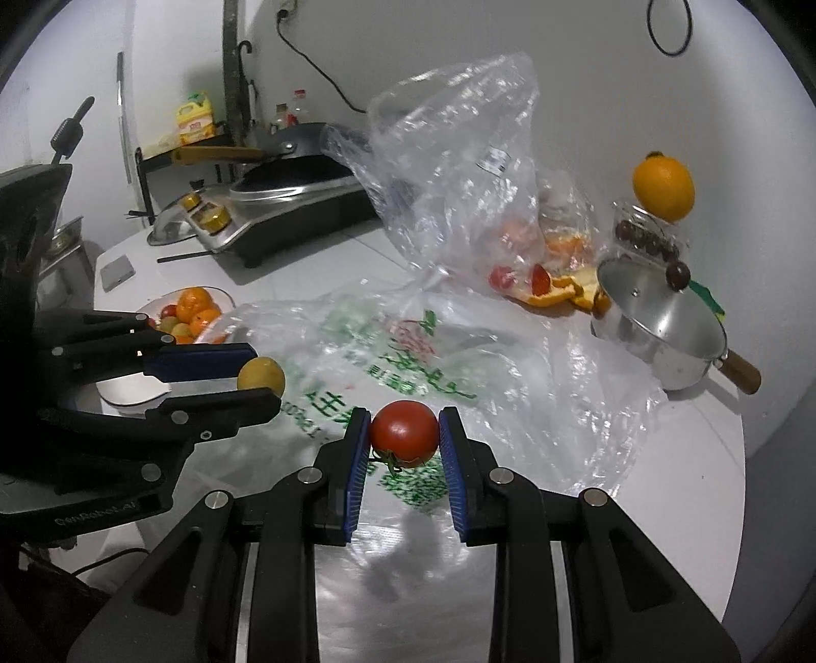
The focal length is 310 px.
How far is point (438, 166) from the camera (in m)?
0.30
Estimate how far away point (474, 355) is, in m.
0.21
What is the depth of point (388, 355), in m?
0.27
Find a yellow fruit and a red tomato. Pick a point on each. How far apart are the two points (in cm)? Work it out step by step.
Yellow fruit: pixel (261, 376), depth ≈ 13.6 cm
Red tomato: pixel (404, 432), depth ≈ 11.1 cm
Difference across the image ≈ 6.9 cm
Depth difference = 13.6 − 11.1 = 2.5 cm
Straight-line distance = √(difference across the image² + depth difference²) = √(6.9² + 2.5²) = 7.3 cm
